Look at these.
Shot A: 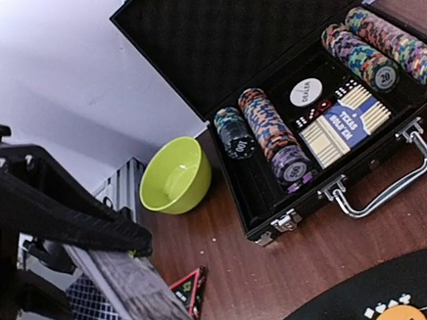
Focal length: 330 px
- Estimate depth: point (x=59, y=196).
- 138 millimetres
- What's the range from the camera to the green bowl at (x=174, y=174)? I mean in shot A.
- 488 millimetres
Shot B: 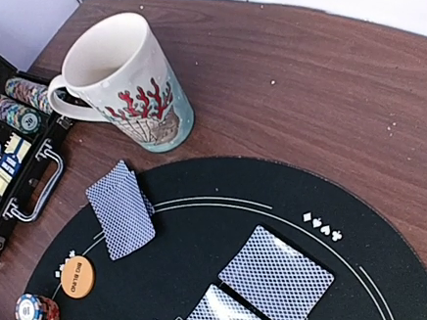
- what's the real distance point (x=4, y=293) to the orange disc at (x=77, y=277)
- 146 millimetres
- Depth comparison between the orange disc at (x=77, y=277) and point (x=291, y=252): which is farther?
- the orange disc at (x=77, y=277)
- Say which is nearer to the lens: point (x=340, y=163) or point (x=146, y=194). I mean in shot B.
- point (x=340, y=163)
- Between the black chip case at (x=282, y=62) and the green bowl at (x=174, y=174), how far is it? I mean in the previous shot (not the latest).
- 223 millimetres
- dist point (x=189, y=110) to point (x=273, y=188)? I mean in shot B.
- 128 millimetres
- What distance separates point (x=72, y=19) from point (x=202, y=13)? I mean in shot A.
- 198 millimetres
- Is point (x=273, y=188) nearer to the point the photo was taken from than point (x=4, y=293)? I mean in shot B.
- yes
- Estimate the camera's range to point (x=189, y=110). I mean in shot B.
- 367 millimetres
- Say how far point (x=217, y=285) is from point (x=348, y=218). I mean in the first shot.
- 162 millimetres
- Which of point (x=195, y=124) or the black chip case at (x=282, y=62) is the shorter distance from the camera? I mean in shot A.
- the black chip case at (x=282, y=62)
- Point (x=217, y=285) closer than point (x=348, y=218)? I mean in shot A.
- no
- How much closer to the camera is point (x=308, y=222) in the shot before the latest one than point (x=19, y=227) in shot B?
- 77 millimetres
